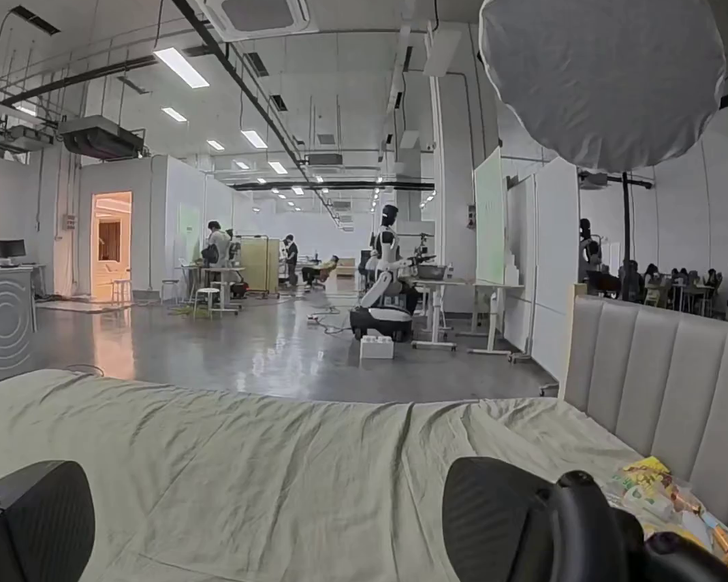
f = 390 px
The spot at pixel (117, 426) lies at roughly 80.5cm from the camera.
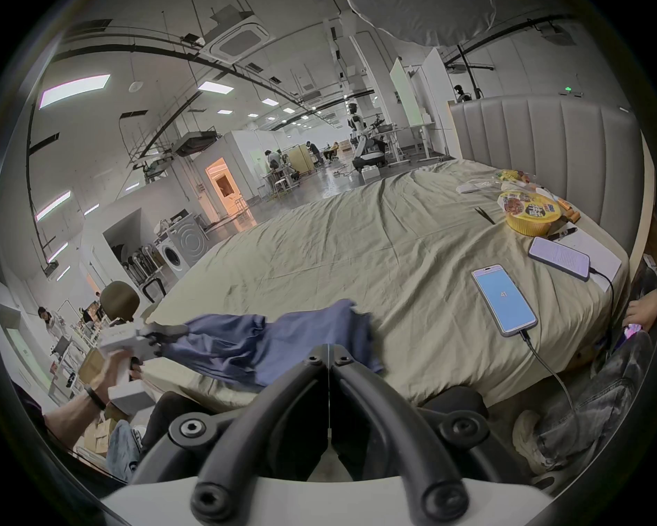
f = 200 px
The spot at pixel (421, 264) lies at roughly 40.0cm from the camera.
